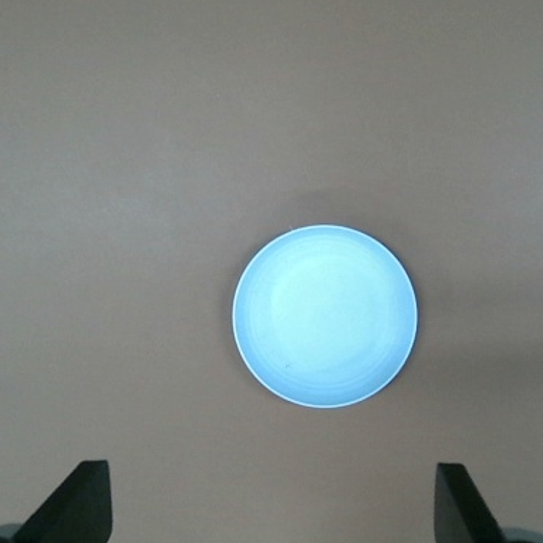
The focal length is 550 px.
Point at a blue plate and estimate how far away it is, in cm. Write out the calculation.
Position in the image: (326, 299)
Edges: (233, 316), (417, 316)
Size in the image = 417 - 233 = 184 px
Physical size ≈ 19.9 cm
Depth = focal length · physical size / size in the image = 550 · 19.9 / 184 = 59.5 cm
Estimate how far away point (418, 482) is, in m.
0.634
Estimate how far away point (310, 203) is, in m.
0.609
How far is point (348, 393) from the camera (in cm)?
60.9
